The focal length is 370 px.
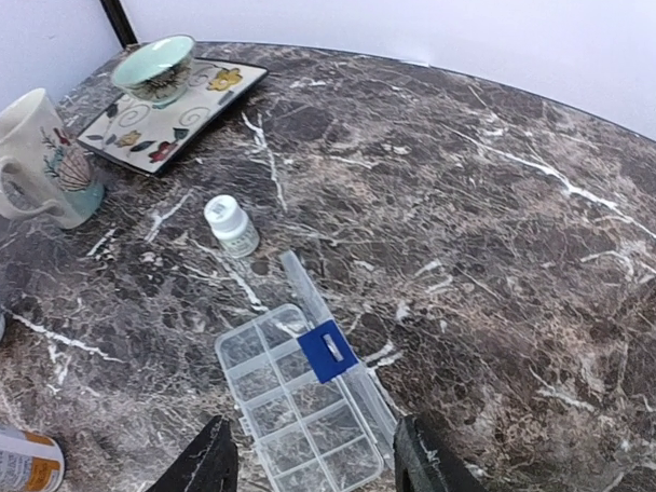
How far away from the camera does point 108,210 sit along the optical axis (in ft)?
1.144

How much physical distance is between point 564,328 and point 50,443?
0.401 meters

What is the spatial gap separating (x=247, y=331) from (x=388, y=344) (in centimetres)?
10.1

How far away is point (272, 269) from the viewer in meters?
0.286

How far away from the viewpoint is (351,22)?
45.6 cm

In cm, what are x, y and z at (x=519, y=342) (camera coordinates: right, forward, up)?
(13.4, 22.9, -6.7)

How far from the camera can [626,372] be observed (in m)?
0.200

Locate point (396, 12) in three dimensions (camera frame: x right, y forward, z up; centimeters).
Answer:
(9.2, 41.4, 30.5)

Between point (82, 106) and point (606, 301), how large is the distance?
2.477 ft

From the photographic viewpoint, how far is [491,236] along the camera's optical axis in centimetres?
27.9

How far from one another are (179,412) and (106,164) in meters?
0.326

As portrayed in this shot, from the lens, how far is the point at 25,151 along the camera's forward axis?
248 mm

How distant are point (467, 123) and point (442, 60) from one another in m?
0.149

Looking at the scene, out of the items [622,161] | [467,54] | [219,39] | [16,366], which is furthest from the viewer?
[219,39]

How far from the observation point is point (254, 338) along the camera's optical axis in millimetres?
255

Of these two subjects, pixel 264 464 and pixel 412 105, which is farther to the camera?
pixel 412 105

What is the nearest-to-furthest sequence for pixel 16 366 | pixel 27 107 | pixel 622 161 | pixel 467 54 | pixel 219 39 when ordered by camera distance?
pixel 16 366 → pixel 27 107 → pixel 622 161 → pixel 467 54 → pixel 219 39

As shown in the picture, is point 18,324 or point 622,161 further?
point 622,161

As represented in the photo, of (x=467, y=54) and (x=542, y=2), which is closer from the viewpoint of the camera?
(x=542, y=2)

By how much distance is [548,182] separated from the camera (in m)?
0.303

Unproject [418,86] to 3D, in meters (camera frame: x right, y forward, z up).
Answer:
(0.107, 0.400, 0.187)

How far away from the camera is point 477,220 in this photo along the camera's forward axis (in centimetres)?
28.9

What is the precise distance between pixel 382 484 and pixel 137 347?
0.676 feet
